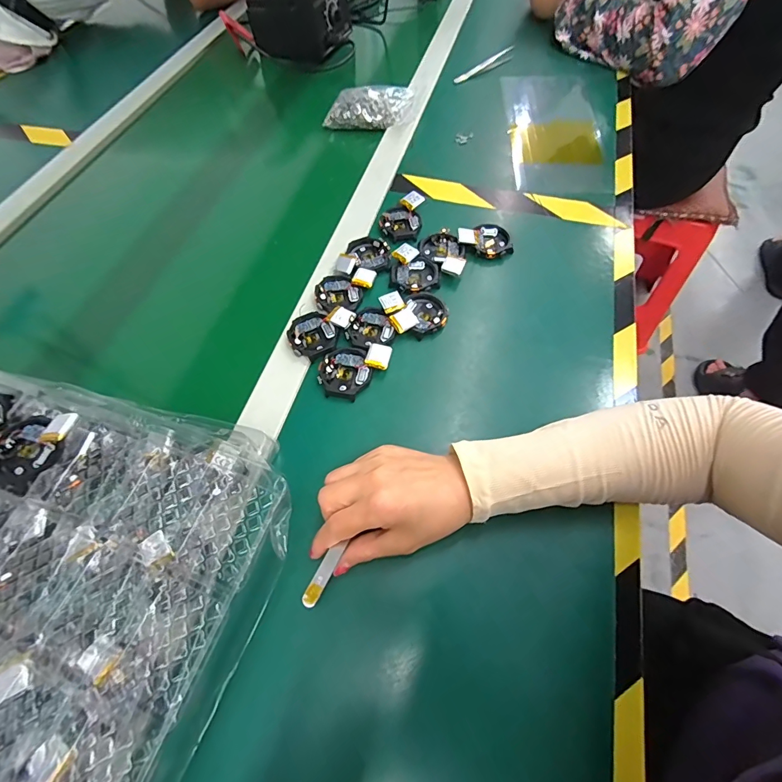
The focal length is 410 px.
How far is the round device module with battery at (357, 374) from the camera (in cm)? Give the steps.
Edges: (326, 395), (381, 344)
Actual span ≈ 7.0 cm
Apparent span = √((381 - 326)² + (395 - 344)²) = 75 px
Depth = focal length × actual span / apparent span = 410 × 7.0 / 75 = 38.3 cm
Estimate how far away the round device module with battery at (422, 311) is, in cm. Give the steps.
Edges: (394, 329), (444, 303)
Actual span ≈ 5.5 cm
Apparent span = √((444 - 394)² + (329 - 303)²) = 56 px
Depth = focal length × actual span / apparent span = 410 × 5.5 / 56 = 40.3 cm
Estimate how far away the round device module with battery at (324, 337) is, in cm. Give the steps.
Edges: (291, 348), (353, 312)
Actual span ≈ 7.0 cm
Apparent span = √((353 - 291)² + (348 - 312)²) = 72 px
Depth = focal length × actual span / apparent span = 410 × 7.0 / 72 = 39.9 cm
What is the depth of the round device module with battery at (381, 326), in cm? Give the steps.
Edges: (344, 334), (417, 320)
Actual span ≈ 7.3 cm
Apparent span = √((417 - 344)² + (334 - 320)²) = 74 px
Depth = focal length × actual span / apparent span = 410 × 7.3 / 74 = 40.4 cm
